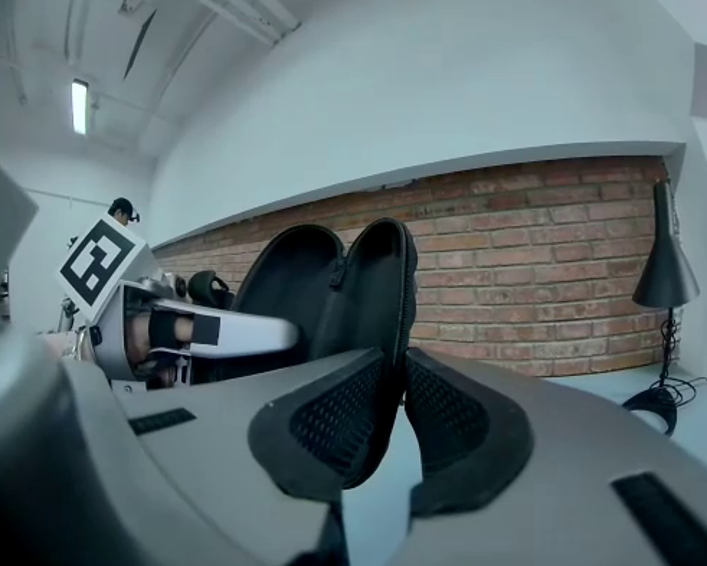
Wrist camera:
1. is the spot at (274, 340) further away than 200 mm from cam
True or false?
false
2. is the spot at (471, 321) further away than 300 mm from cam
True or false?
true
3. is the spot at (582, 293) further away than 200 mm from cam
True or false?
true
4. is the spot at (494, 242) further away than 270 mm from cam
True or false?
true
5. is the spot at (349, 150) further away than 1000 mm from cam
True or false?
false
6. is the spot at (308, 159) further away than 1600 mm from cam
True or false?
false
